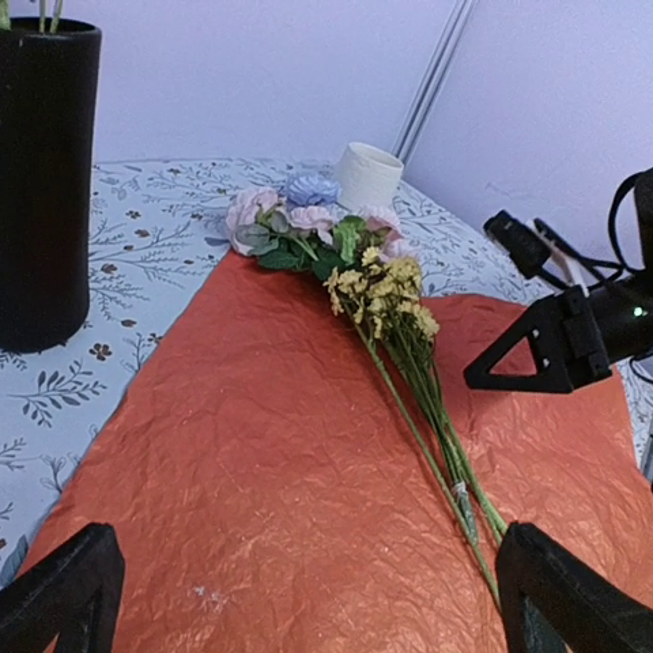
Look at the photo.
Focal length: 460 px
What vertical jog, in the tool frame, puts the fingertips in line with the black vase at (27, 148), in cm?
Go 8.2 cm up.
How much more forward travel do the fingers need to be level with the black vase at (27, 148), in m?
Close to 0.161 m.
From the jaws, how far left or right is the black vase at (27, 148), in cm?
15.1 cm to the left.
